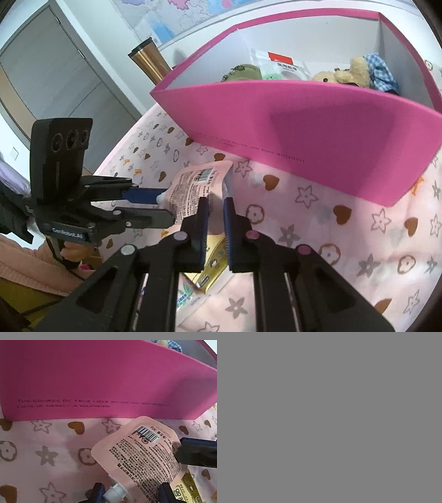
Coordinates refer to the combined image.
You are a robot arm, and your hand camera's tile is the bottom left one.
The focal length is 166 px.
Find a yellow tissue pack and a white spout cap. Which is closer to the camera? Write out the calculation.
Yellow tissue pack: at (188, 492), depth ≈ 15.4 cm
White spout cap: at (114, 495), depth ≈ 11.1 cm
Compare the depths: 11.1 < 15.4
Answer: white spout cap
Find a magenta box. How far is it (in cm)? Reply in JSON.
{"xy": [105, 382], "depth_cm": 13.8}
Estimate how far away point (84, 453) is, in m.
0.156
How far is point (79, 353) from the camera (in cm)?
10.2
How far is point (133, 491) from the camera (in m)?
0.117
